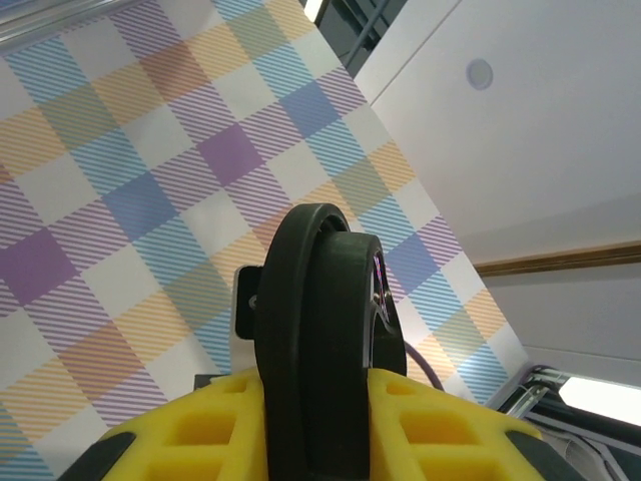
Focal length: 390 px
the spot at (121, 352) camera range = 608 mm
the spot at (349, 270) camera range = 91 mm
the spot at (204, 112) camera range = 695 mm
